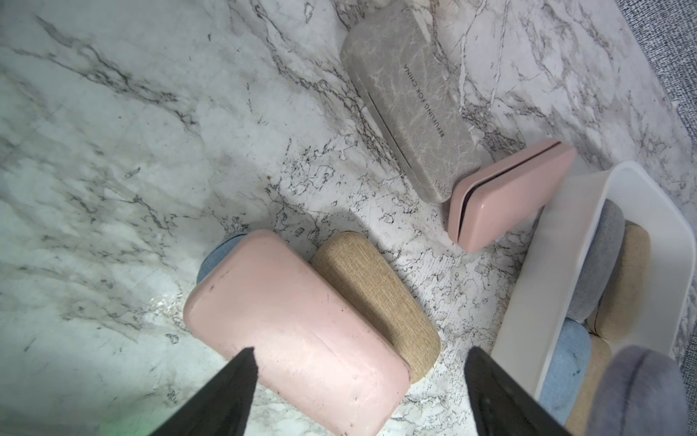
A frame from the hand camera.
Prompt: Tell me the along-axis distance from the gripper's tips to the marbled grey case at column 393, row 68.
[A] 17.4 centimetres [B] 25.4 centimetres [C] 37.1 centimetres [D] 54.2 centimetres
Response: [A] 17.4 centimetres

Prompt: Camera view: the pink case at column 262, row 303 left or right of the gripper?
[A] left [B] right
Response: [A] left

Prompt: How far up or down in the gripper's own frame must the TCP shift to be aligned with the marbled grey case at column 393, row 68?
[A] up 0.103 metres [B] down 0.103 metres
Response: [A] up 0.103 metres

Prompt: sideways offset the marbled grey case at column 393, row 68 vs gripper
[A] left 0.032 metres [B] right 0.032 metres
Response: [B] right 0.032 metres

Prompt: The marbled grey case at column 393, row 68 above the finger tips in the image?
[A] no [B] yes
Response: [B] yes

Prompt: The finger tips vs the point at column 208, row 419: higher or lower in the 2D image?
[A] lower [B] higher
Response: [B] higher

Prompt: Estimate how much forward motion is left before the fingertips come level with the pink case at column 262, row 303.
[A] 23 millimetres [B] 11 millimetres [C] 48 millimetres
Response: [C] 48 millimetres

